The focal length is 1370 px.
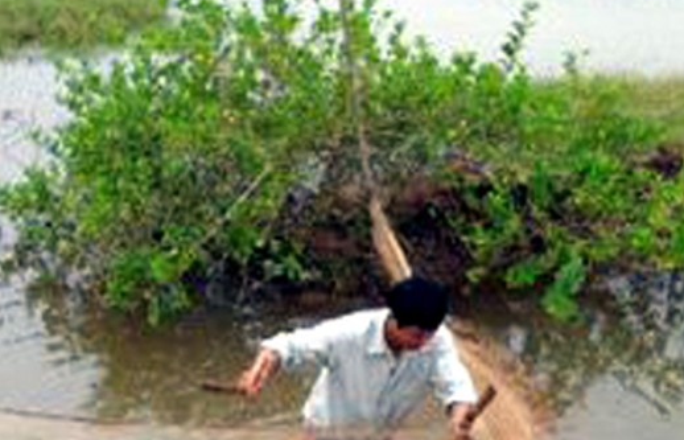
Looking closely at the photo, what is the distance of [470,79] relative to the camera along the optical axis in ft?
24.4

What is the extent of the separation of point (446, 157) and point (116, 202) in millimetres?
1832

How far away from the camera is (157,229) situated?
7250mm

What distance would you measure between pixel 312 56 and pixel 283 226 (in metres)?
0.93

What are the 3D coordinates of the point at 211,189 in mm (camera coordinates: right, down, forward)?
(-693, -162, 7290)

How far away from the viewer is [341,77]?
723cm

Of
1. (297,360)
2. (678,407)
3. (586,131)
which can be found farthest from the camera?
(586,131)

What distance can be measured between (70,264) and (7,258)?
62 cm

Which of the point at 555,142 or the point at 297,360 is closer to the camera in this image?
the point at 297,360

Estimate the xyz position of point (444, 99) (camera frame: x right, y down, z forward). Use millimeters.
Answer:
(525, -621, 7275)

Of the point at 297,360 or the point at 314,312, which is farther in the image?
the point at 314,312

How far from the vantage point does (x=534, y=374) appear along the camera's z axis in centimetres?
683

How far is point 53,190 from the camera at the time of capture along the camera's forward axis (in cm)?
767

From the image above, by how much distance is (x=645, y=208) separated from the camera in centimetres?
723

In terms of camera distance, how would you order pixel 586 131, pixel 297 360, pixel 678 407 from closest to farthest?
1. pixel 297 360
2. pixel 678 407
3. pixel 586 131

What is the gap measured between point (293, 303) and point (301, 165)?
772 millimetres

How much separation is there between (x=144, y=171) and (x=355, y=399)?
288 cm

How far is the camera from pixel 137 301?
729cm

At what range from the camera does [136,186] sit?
7.06 m

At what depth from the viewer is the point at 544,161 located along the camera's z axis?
24.1 feet

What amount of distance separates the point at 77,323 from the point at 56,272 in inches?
22.2

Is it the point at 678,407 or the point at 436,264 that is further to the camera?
the point at 436,264

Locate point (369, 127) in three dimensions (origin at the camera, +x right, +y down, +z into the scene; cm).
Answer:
(14, -49, 739)
